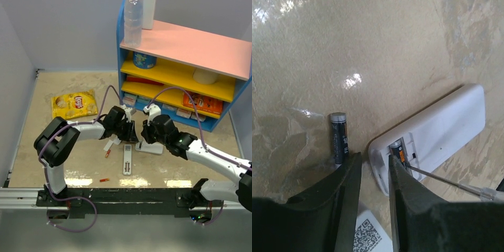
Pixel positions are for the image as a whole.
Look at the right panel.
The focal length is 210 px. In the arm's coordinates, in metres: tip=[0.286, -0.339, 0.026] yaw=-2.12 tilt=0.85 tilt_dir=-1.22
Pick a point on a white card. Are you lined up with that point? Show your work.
White card: pixel (367, 237)
Going straight down, the gripper lands at: (369, 156)
Offset right in the image ≈ -0.010 m
Offset up in the image ≈ -0.057 m
Image right, in the arm's axes = (cos(yaw), sin(yaw)) = (cos(-2.12), sin(-2.12)) = (-0.522, -0.853)
Image up, in the arm's axes = (-sin(yaw), cos(yaw)) = (0.853, -0.522)
Move = offset right × image right + offset up × image up = -0.010 × (-0.522, -0.853) + (-0.057) × (0.853, -0.522) = (-0.043, 0.038) m
Target = tip + move = (0.286, -0.339) + (-0.043, 0.038) = (0.243, -0.301) m
Length of the move = √((-0.043)² + 0.038²) = 0.057 m
Lined up (within 0.02 m)? 0.057 ≥ 0.02, so no
